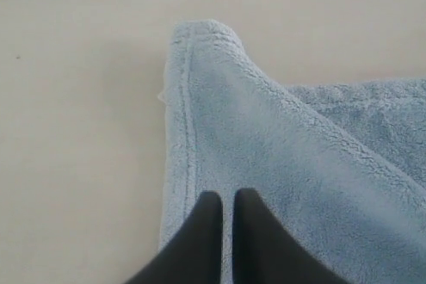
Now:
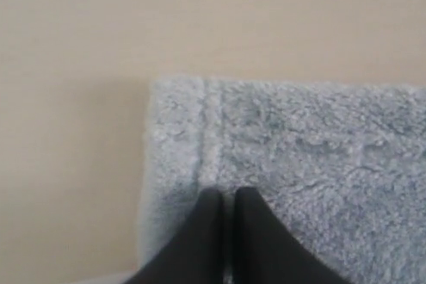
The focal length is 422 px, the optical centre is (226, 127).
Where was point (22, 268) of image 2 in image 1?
[86, 152]
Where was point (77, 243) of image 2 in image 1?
[109, 140]
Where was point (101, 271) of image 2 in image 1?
[119, 149]
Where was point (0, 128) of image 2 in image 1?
[74, 100]
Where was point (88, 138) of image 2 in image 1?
[112, 101]
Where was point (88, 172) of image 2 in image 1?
[112, 113]
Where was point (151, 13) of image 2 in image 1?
[137, 50]
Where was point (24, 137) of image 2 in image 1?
[85, 103]
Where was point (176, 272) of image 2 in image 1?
on the gripper
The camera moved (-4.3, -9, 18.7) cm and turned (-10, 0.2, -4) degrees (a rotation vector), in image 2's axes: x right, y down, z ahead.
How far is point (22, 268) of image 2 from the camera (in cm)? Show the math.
Match in image 1: (86, 152)
Lens distortion: small
Without the rotation = (86, 152) rotated by (10, -0.2, 4) degrees = (85, 68)
Shift in y = 68 - 268 = -200 px
Pixels from centre = 68 - 127 = -59 px
Depth = (focal length · move down - pixels from centre · move ahead) / shift = (422 · (-9) - (-59) · 18.7) / (-200) = (-3798 - (-1103.3)) / (-200) = -2694.7 / (-200) = 13.5 cm
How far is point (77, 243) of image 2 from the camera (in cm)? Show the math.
Match in image 1: (109, 140)
Lens distortion: small
Without the rotation = (109, 140) rotated by (10, -0.2, 4) degrees = (108, 58)
Shift in y = 58 - 243 = -185 px
Pixels from centre = 58 - 127 = -69 px
Depth = (focal length · move down - pixels from centre · move ahead) / shift = (422 · (-9) - (-69) · 18.7) / (-185) = (-3798 - (-1290.3)) / (-185) = -2507.7 / (-185) = 13.6 cm
